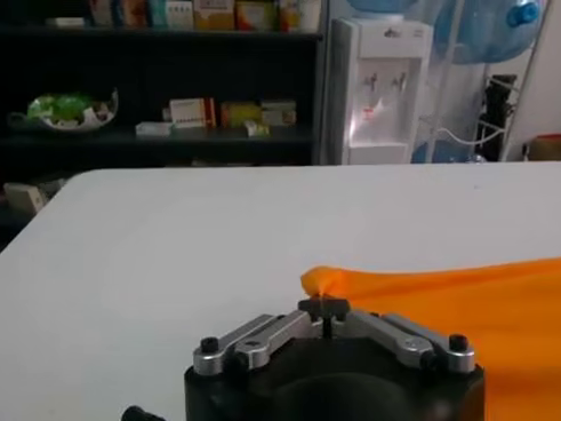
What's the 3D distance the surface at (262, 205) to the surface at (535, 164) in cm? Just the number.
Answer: 37
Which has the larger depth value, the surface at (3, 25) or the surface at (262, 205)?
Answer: surface at (3, 25)
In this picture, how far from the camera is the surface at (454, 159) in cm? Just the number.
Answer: 163
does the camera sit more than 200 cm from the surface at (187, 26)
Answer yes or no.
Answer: No.
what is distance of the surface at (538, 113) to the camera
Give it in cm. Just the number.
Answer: 184
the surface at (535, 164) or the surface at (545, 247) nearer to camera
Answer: surface at (545, 247)
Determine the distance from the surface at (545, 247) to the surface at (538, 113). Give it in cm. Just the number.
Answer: 194
